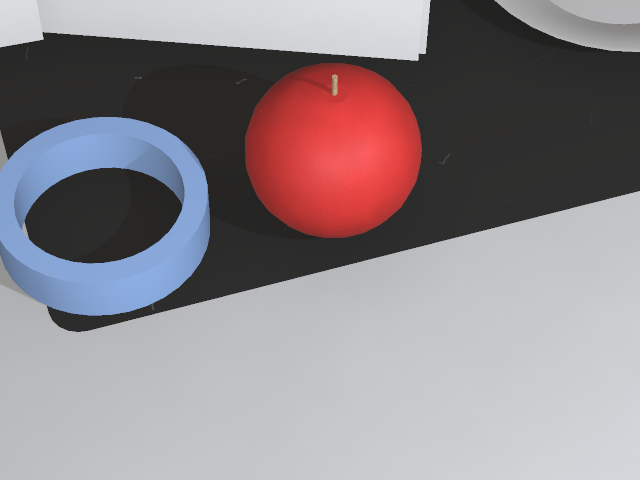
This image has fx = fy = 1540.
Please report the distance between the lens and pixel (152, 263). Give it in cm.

66.6

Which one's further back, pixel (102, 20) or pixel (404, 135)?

pixel (102, 20)

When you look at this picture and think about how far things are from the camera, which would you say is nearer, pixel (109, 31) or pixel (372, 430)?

pixel (372, 430)

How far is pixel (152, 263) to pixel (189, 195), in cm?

4.1

